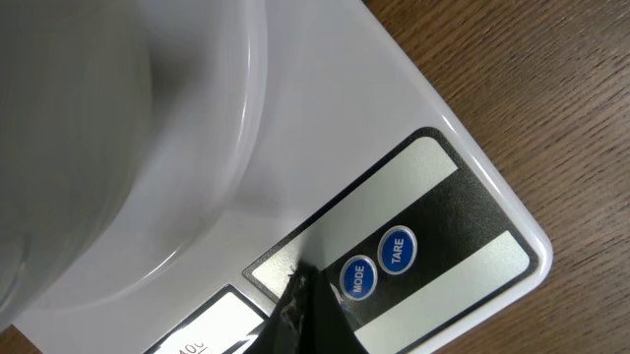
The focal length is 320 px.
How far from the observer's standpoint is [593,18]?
9.1 centimetres

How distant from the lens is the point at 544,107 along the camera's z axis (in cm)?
9.7

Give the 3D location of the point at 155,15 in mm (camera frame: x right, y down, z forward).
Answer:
(-34, -34, 67)

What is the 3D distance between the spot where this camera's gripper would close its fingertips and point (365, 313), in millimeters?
19

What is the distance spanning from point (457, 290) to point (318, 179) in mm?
54

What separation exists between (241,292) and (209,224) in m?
0.029

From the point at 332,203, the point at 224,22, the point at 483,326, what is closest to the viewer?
the point at 224,22

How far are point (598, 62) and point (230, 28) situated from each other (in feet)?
0.341

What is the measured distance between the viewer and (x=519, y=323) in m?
0.113

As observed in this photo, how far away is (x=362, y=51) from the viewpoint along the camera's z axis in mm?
78

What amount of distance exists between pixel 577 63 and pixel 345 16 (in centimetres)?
7.3

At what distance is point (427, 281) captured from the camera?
94mm

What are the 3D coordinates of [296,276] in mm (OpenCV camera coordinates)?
(-5, 28, 92)

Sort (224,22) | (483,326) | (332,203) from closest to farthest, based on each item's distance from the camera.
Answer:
(224,22) < (332,203) < (483,326)

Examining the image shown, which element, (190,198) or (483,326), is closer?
(190,198)

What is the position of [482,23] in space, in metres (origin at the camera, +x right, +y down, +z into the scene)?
(0.050, -0.046, 0.094)

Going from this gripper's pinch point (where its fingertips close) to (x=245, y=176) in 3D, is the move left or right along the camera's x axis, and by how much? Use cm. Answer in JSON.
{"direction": "left", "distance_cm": 1.8}

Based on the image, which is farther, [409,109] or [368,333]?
[368,333]

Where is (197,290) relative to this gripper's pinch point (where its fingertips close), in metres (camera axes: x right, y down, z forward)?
(-0.035, 0.001, 0.003)

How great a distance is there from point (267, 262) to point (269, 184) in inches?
0.95

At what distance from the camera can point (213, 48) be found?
6.9cm

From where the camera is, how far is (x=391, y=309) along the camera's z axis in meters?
0.098

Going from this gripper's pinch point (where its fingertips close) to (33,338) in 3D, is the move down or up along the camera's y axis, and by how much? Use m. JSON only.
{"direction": "down", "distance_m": 0.021}

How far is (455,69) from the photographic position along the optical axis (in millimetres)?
98

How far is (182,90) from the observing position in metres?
0.070

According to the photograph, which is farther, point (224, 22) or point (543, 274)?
point (543, 274)

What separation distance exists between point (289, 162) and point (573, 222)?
0.310ft
